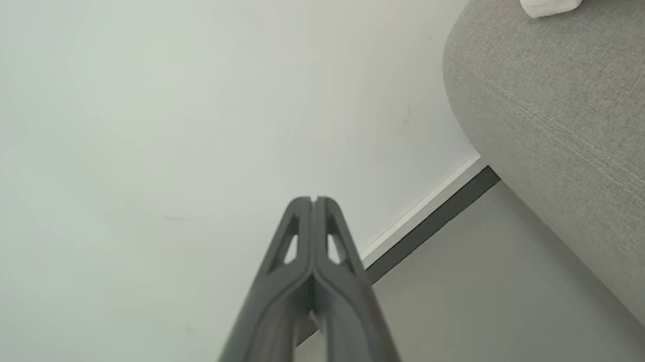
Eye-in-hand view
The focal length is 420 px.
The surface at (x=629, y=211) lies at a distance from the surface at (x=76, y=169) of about 655 mm.
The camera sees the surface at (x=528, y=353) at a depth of 520 mm.
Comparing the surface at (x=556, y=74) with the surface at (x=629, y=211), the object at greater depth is the surface at (x=556, y=74).
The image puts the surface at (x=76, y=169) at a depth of 603 mm.
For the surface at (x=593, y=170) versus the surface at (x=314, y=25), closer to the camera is the surface at (x=593, y=170).
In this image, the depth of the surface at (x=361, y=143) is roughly 643 mm.
